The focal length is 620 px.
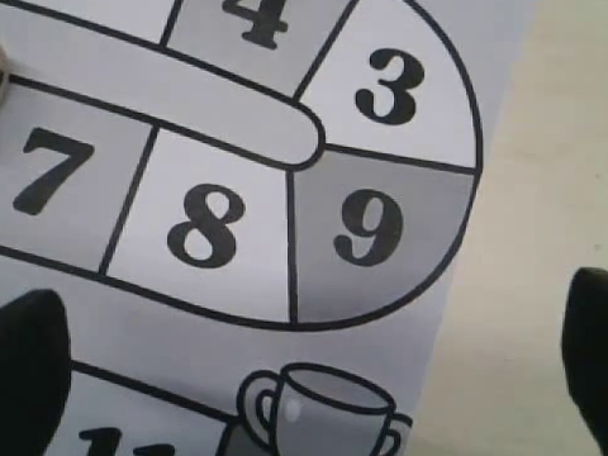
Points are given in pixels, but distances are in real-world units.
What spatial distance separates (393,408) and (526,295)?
0.05 metres

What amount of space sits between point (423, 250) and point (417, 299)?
1.4 centimetres

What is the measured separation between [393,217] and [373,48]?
0.05 m

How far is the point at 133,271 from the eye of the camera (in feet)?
0.56

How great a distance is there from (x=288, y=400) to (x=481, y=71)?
0.11m

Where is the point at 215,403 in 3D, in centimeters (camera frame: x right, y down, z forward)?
(-2.4, 4.7, 17.3)

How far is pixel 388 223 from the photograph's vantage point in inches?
7.25

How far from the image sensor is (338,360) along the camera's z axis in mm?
180

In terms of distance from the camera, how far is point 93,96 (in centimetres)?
17.3

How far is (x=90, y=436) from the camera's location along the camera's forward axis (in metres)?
0.17

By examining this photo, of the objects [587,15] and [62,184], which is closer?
[62,184]

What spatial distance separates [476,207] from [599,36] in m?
0.07

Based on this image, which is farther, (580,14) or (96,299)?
(580,14)

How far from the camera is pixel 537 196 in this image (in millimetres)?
192

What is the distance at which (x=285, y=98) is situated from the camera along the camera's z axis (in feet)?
0.59

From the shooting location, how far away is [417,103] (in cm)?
18.8

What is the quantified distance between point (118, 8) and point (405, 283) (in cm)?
11.5

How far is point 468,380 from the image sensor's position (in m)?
0.18

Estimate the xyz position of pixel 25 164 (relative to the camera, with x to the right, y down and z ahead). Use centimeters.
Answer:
(-7.6, -1.7, 16.9)

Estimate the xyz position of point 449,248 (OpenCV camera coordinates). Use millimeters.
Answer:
(43, 6, 187)

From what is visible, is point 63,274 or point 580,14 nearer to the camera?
point 63,274
